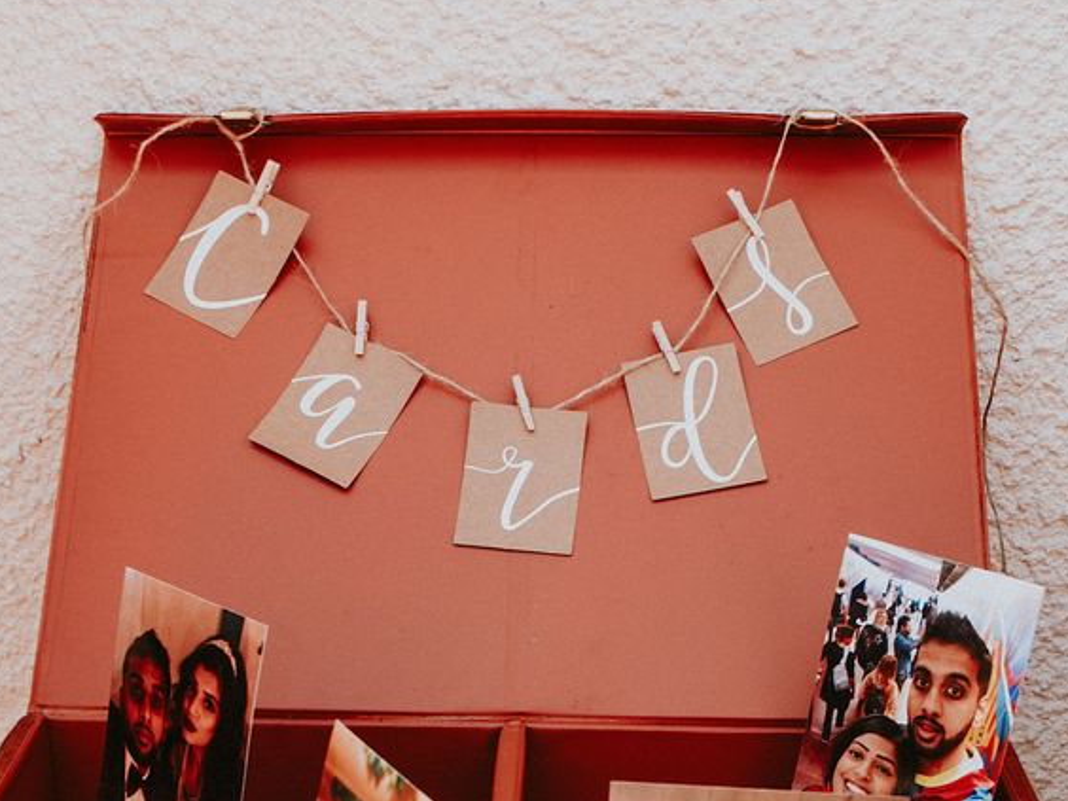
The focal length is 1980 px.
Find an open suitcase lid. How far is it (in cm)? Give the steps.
Position in the image: (480, 319)
Edge pixels: (63, 462), (972, 364)
Span in pixels = √((972 − 63)² + (462 − 364)²) = 914 px
Actual span ≈ 43.2 cm
Depth = focal length × actual span ÷ span in pixels = 1980 × 43.2 ÷ 914 = 93.6 cm
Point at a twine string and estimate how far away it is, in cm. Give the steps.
Position in the image: (699, 313)
Edge pixels: (93, 207), (1002, 336)
Span in pixels = √((1002 − 93)² + (336 − 207)²) = 918 px
Actual span ≈ 44.2 cm
Depth = focal length × actual span ÷ span in pixels = 1980 × 44.2 ÷ 918 = 95.3 cm
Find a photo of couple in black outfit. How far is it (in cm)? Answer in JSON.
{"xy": [175, 760], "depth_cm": 80.1}
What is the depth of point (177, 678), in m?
0.79
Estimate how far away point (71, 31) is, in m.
0.97
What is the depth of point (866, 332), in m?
0.94
